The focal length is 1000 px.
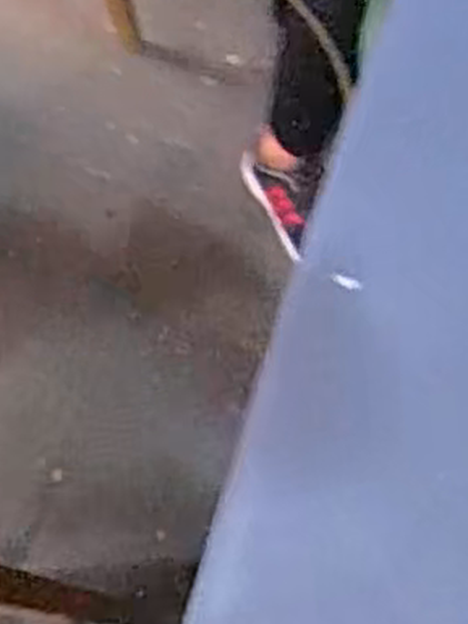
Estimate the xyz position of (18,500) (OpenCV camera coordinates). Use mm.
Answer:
(-276, 242, 1350)

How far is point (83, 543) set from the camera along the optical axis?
1294mm

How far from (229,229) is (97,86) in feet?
1.20

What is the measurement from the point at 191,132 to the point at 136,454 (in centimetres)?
53.6

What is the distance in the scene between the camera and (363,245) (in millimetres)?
583

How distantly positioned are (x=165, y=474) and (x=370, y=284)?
823 millimetres

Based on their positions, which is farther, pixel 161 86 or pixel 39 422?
pixel 161 86

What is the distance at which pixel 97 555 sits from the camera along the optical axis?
1.28m

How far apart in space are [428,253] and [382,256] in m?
0.03

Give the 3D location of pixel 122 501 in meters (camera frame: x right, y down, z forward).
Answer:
(-0.141, 0.244, 1.329)

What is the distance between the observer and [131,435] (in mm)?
1396

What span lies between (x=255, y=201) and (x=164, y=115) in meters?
0.25

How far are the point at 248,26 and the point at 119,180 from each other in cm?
32.0

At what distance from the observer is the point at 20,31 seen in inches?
70.84

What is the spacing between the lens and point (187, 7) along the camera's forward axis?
5.348 ft

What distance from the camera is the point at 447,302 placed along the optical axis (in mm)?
562

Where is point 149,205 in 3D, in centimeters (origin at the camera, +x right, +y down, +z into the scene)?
(-13.1, -16.9, 159.1)

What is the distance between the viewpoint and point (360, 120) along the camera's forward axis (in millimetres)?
628

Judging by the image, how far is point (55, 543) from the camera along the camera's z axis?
1.30m

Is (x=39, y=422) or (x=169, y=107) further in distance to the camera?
(x=169, y=107)
